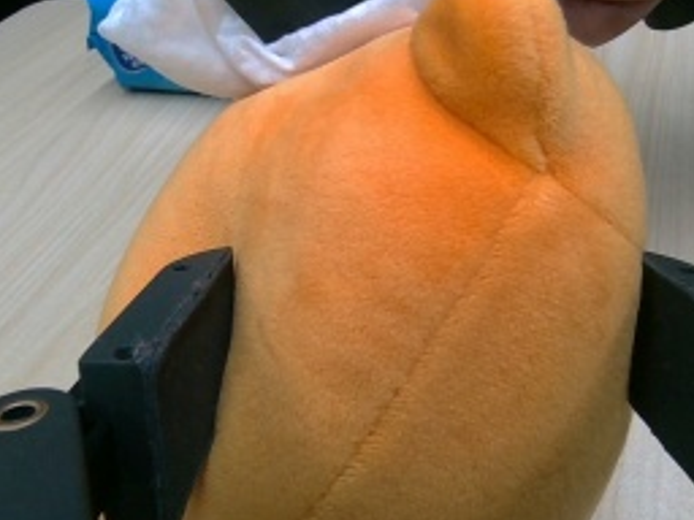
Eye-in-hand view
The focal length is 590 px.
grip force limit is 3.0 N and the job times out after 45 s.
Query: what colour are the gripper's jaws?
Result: the gripper's jaws are black.
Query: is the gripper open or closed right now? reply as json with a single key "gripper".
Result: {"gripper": "open"}
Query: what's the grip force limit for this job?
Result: the grip force limit is 3.0 N.
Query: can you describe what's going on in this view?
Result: a big, soft orange plush thing with visible seams fills most of the view, sitting between two dark gripper jaws. behind it there's a blue packet and some white material on a pale, wood-grain surface.
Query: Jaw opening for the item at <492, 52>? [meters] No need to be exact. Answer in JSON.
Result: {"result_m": 0.02}
